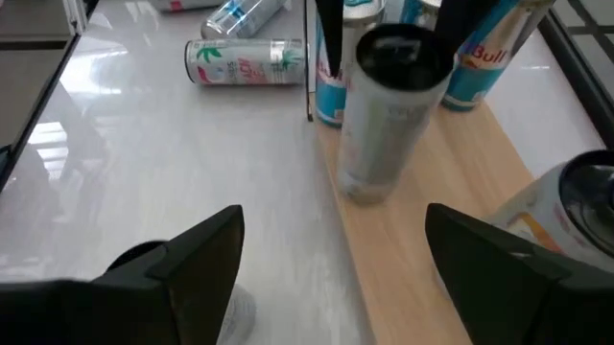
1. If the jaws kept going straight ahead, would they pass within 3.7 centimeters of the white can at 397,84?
no
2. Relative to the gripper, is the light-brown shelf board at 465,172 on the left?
no
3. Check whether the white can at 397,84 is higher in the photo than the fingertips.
yes
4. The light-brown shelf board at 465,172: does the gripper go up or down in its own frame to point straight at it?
down
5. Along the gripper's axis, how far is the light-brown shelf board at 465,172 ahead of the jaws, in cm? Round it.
20
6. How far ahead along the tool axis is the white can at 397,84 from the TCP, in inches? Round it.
3
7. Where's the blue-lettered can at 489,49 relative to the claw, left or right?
right
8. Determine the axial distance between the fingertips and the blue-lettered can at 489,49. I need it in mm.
197
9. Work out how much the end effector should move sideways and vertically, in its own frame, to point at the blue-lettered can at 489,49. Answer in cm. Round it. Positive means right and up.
[15, 6]
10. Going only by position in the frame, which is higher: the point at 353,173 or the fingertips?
the point at 353,173
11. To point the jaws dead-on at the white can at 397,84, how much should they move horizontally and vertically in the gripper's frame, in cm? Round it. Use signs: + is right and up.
[4, 4]
